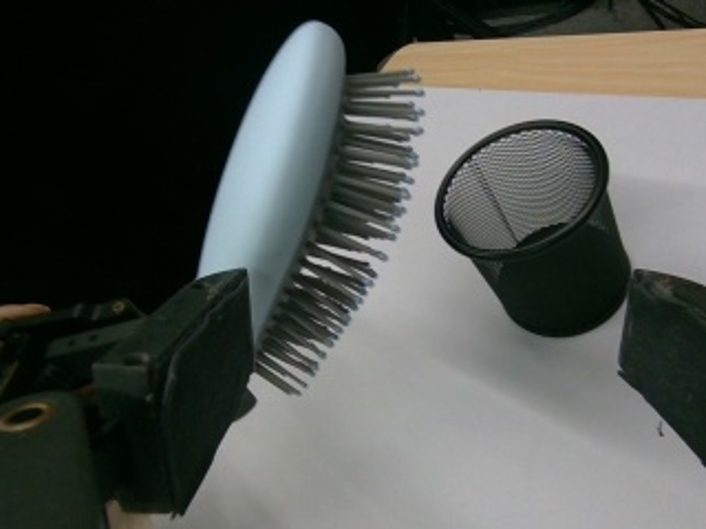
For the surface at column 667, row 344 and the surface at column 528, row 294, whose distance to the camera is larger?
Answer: Probably the surface at column 528, row 294.
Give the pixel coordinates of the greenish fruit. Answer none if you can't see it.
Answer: none
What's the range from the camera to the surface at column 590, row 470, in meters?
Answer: 0.237m from the camera.
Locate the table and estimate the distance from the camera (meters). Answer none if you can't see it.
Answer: column 457, row 441, 0.286m
